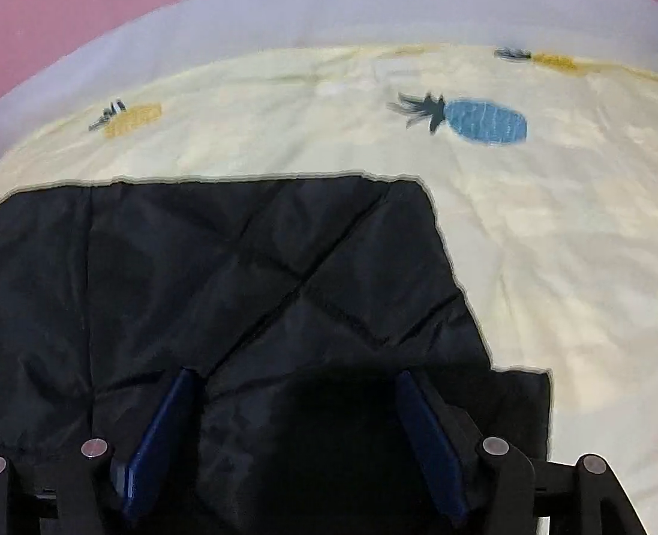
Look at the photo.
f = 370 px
Operator: whether point [520, 23] is farther from the viewer than point [314, 329]
(yes/no)
Robot: yes
Operator: How far does point [544, 209] lie from the point of view of this shot? Measure in centimetres.
Robot: 28.5 cm
Operator: Is point [146, 145] more remote from the camera than point [258, 256]? (yes/no)
Robot: yes
Operator: Could you check if point [89, 111] is closer to the camera than 27 cm? (yes/no)
Robot: no
